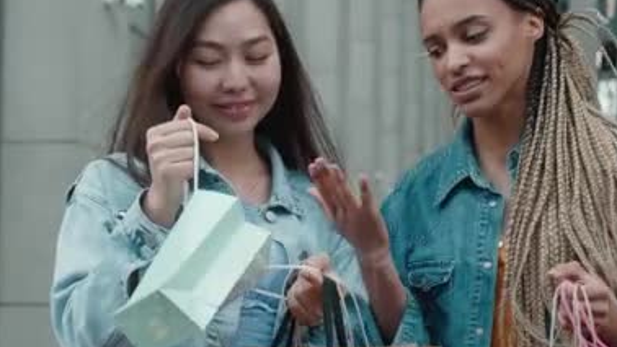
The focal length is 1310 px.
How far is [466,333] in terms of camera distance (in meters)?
2.88

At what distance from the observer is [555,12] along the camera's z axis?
9.88ft

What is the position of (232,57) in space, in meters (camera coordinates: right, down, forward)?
(-0.15, -0.24, 2.67)

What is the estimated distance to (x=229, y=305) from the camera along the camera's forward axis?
8.45 ft

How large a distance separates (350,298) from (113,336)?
536 millimetres

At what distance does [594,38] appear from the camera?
124 inches

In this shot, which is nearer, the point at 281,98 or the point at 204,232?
the point at 204,232

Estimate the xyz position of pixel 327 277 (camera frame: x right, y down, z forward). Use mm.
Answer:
(35, 196, 2463)

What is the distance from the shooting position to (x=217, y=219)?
7.42ft

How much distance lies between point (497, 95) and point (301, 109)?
445mm

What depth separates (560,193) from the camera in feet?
9.28

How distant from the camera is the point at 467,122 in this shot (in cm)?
318

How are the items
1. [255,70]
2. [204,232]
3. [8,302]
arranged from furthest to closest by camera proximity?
1. [8,302]
2. [255,70]
3. [204,232]

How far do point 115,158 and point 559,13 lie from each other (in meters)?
1.10

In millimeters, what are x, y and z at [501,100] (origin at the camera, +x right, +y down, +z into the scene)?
(434, -165, 2929)

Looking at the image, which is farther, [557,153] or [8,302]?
[8,302]

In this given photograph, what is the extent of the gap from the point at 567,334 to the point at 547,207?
11.4 inches

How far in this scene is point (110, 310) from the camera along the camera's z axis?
92.7 inches

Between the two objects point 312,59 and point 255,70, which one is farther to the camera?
point 312,59

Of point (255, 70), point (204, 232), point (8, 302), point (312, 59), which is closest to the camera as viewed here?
point (204, 232)

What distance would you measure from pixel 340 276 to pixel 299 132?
1.32 ft

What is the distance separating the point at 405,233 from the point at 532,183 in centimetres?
36

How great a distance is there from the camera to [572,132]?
292cm
